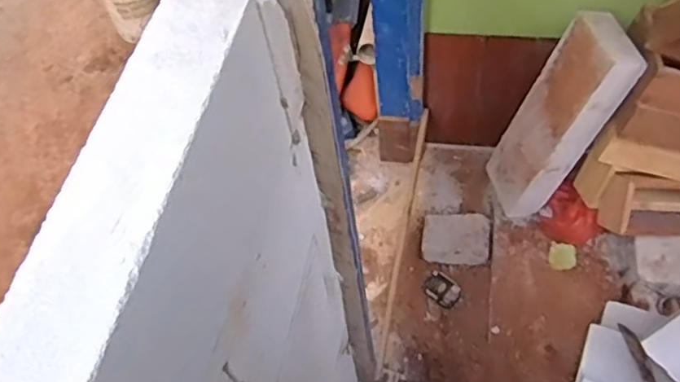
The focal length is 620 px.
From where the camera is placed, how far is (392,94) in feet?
6.319

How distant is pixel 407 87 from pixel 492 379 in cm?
88.4

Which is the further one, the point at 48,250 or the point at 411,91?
the point at 411,91

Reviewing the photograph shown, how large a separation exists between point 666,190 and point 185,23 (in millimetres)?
1556

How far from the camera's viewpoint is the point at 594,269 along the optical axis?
175.7 centimetres

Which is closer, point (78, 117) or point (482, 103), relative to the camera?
point (482, 103)

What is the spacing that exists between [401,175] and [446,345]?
622 millimetres

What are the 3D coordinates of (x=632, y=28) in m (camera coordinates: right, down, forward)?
(0.783, -0.434, 1.650)

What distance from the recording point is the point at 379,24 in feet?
5.584

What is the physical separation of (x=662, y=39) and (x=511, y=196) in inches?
24.54

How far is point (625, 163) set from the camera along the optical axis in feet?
5.295

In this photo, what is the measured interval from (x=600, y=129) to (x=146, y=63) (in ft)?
4.421

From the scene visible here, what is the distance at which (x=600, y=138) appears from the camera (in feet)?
5.197

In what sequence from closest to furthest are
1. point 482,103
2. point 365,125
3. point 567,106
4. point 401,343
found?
1. point 567,106
2. point 401,343
3. point 482,103
4. point 365,125

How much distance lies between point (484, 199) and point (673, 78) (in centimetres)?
75.8

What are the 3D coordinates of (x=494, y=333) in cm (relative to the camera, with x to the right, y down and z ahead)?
(42.9, 39.5, 171.1)

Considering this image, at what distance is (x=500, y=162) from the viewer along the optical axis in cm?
188.7

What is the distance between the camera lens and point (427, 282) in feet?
6.173

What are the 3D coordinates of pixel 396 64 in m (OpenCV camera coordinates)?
(0.166, -0.371, 1.826)

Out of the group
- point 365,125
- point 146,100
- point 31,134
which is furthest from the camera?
point 31,134

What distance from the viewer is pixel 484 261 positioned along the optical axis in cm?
186.3

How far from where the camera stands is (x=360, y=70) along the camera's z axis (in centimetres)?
212.1

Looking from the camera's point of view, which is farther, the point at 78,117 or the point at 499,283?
the point at 78,117
